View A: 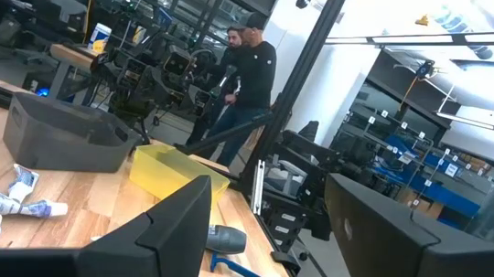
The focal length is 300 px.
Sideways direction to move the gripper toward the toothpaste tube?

left

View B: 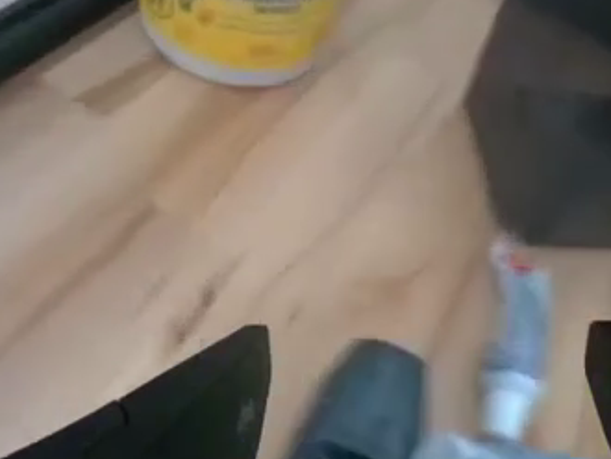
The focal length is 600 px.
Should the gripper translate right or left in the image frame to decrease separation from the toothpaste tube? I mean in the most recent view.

right

